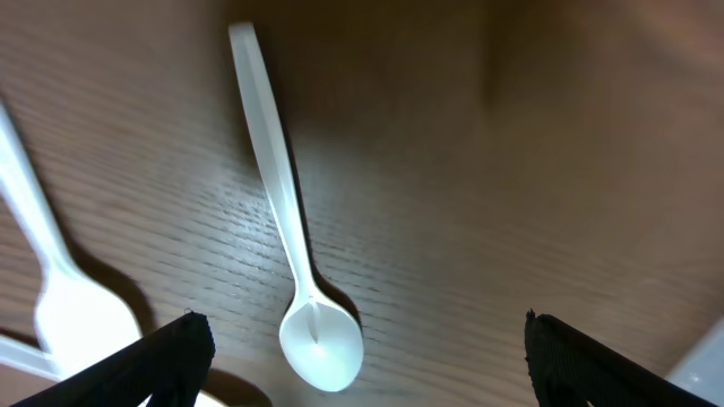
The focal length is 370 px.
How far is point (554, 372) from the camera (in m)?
0.080
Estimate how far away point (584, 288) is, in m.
0.177
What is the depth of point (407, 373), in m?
0.186
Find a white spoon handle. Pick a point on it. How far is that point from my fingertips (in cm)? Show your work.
Where the fingertips would meet: at (362, 333), depth: about 9.5 cm
White spoon handle: at (257, 96), depth: about 12.7 cm
Ahead = object depth - fingertip depth = 12.7 - 9.5 = 3.2 cm
Right of the fingertips: about -3.7 cm
Down from the fingertips: about -7.1 cm
Straight-line distance = sqrt(ahead^2 + right^2 + down^2) = sqrt(3.2^2 + (-3.7)^2 + (-7.1)^2) = 8.6 cm
